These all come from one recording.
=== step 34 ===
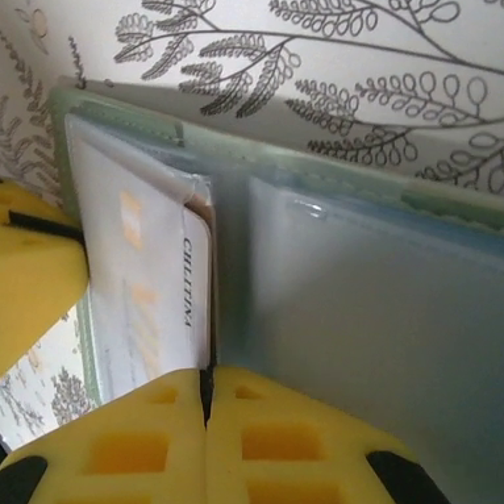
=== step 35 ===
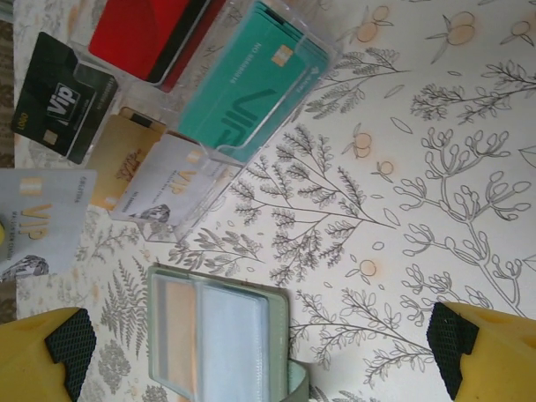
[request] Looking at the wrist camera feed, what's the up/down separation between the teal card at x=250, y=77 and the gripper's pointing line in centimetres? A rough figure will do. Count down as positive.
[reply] -5
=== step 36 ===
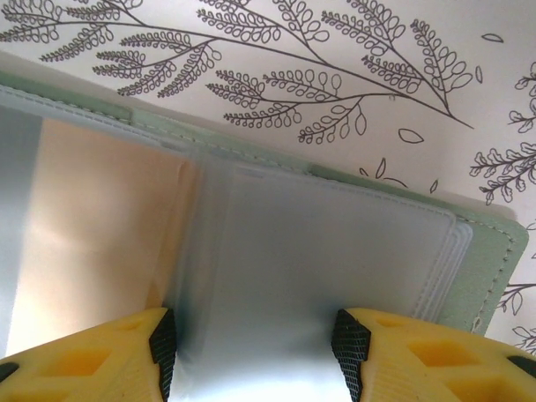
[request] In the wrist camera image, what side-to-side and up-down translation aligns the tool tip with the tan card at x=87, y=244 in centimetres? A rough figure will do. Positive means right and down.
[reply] -4, -3
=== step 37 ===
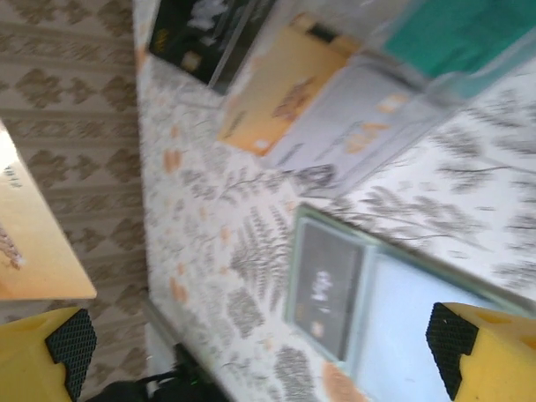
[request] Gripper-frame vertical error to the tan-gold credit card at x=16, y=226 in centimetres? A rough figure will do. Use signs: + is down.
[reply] -1
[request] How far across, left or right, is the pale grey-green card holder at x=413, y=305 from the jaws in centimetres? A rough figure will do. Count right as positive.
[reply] 8
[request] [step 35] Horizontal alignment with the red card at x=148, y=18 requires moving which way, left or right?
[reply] left
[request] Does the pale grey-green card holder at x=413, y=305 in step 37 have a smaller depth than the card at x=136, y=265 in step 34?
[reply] No
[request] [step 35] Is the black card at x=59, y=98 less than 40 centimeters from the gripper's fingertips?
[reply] Yes
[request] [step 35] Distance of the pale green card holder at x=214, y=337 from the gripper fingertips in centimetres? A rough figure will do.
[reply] 18
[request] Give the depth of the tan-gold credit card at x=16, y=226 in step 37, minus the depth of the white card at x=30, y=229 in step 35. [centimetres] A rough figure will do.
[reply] -5
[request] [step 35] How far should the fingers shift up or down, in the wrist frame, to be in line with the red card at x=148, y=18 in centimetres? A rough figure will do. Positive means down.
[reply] -8
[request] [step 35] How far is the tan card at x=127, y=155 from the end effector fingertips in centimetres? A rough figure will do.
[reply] 18
